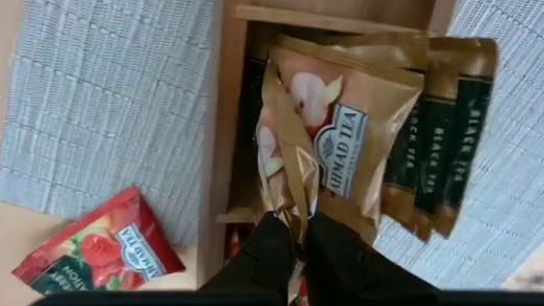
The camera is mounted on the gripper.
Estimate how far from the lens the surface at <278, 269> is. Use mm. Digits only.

65

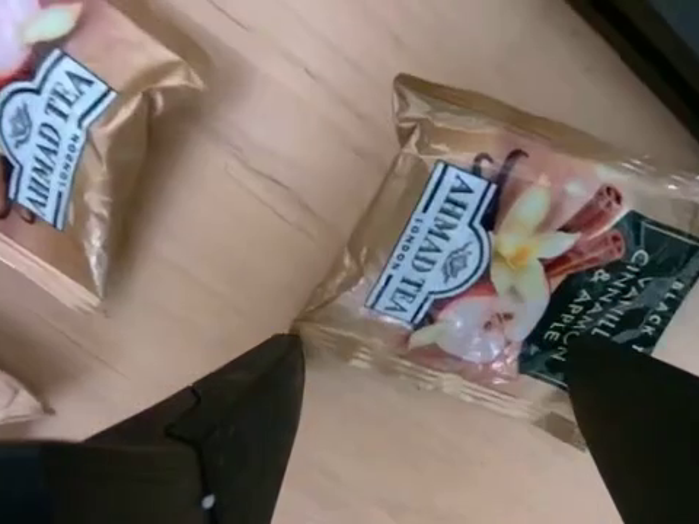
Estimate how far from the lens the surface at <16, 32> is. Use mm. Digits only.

83

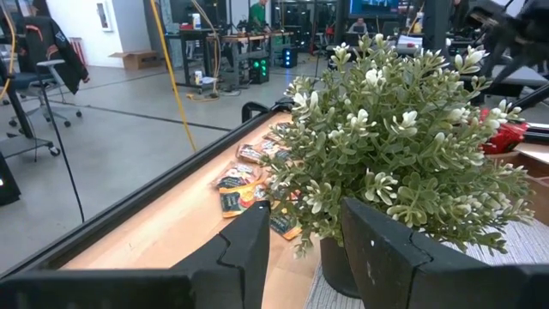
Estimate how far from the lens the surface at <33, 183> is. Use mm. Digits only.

1952

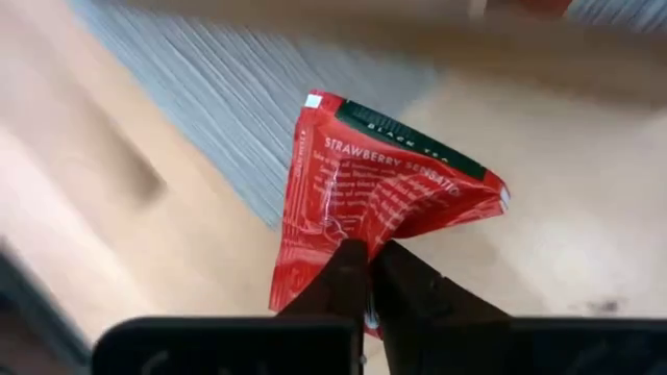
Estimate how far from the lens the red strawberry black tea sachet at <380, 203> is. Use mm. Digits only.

101

